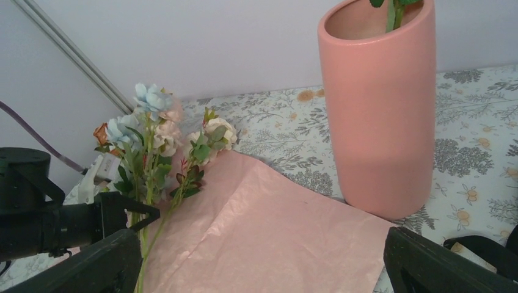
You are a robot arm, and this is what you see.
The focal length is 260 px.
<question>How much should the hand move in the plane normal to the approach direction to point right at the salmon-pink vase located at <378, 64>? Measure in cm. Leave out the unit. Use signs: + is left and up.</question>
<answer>-8.5, 4.4</answer>
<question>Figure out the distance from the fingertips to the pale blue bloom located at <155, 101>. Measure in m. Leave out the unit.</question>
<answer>0.429</answer>
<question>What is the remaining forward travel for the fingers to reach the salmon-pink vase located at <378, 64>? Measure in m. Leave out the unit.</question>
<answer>0.139</answer>
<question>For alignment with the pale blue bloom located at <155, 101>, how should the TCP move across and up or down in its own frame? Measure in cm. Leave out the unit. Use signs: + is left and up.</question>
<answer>19.7, -5.0</answer>
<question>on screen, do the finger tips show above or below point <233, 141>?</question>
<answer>below</answer>
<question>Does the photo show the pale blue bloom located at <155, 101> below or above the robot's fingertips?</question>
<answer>above</answer>
